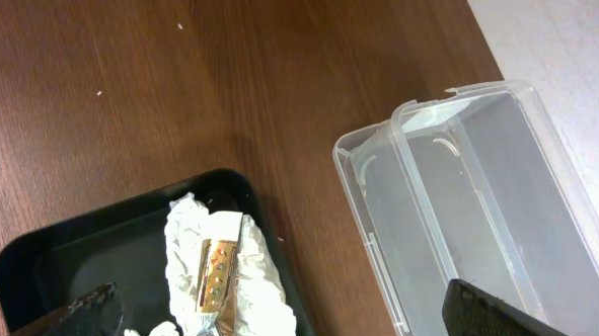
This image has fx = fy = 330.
Relative to the small brown-gold wrapper seen at (216,278), the gripper is on the right.
Side of the shallow black rectangular tray seen at (74,254) the gripper is on (as seen in the image): right
As seen in the photo, from the gripper the crumpled white paper napkin seen at (260,295) is off to the left.
